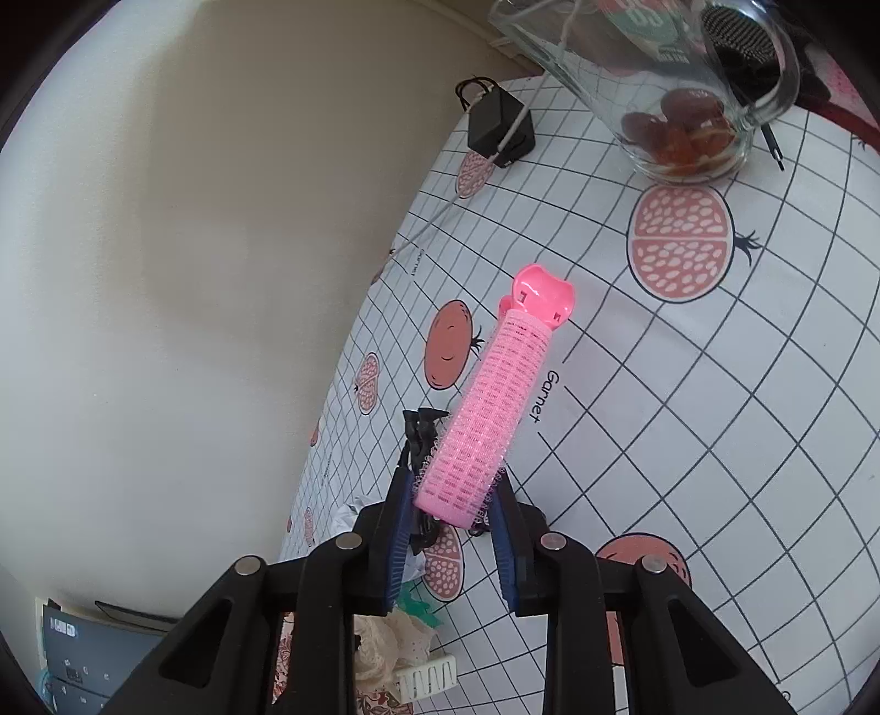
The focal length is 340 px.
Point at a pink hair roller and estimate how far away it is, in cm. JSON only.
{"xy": [460, 472], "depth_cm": 10.2}
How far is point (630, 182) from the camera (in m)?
0.14
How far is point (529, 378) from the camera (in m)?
0.12
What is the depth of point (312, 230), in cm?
39.8
